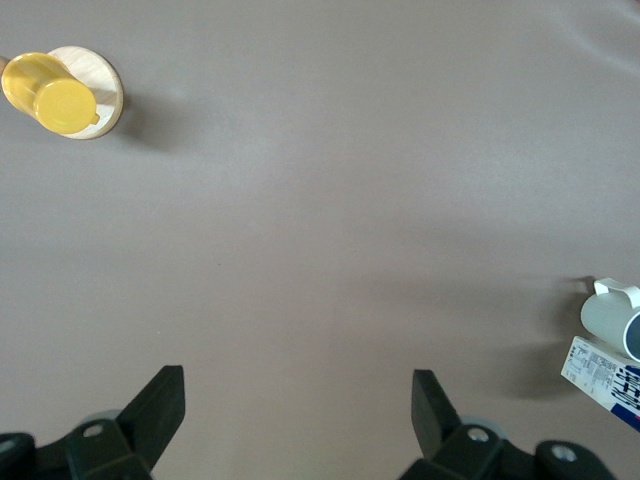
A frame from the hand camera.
nearer the camera, the spot at (539, 126) or the spot at (385, 454): The spot at (539, 126).
the spot at (83, 302) distance to camera: 627 mm.
the spot at (530, 87) camera range: 572 mm.
viewer distance to the spot at (598, 110): 578 mm.
Euclidean the spot at (598, 110)–the spot at (539, 126): 90 mm.
the spot at (203, 333) z-depth: 636 mm.
depth at the spot at (510, 113): 578 mm.
